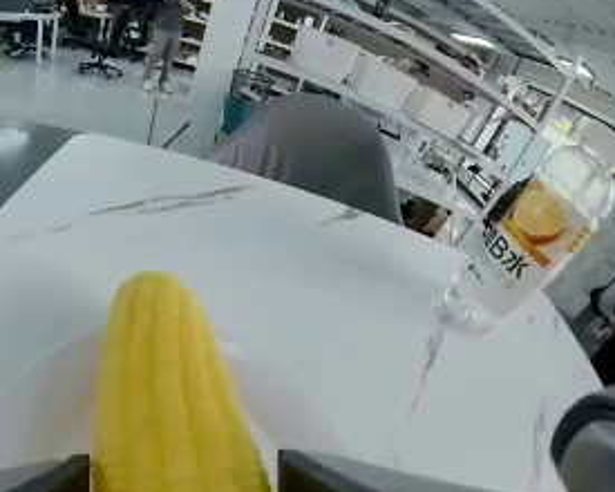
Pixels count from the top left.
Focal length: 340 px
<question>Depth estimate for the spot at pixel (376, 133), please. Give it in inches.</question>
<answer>27.5 in.</answer>
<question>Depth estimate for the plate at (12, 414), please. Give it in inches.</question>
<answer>3.4 in.</answer>
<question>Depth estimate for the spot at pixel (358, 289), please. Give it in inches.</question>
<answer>11.0 in.</answer>
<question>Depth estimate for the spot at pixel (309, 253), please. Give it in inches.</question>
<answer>11.3 in.</answer>
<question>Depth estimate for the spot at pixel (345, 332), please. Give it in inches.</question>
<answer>9.1 in.</answer>
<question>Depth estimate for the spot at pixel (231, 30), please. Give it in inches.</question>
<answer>63.8 in.</answer>
